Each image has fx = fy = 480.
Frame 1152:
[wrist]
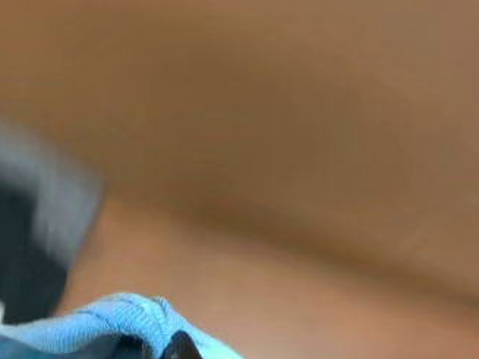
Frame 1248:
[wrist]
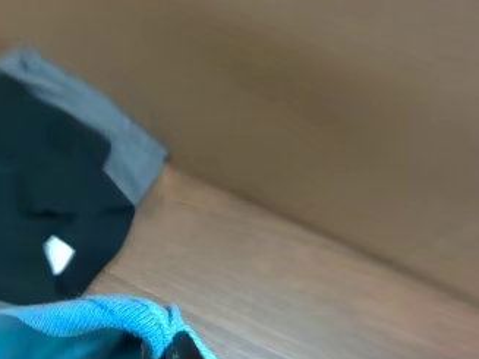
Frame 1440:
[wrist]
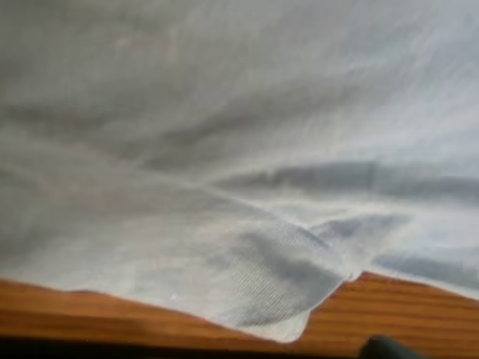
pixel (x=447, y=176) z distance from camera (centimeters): 17
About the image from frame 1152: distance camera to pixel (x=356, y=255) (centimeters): 56
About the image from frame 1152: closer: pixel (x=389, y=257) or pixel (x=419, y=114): pixel (x=419, y=114)
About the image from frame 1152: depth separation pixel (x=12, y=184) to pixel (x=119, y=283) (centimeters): 7
